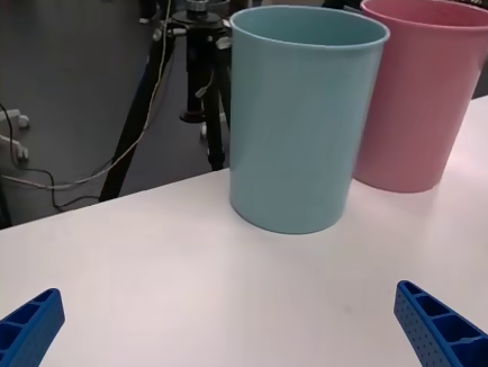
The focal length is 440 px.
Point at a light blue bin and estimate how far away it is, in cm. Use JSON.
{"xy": [296, 127], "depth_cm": 43.9}
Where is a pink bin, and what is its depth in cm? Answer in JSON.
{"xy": [426, 105], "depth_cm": 52.5}
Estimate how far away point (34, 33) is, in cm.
410.7
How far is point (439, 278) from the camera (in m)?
0.464
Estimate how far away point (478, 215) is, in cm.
56.3
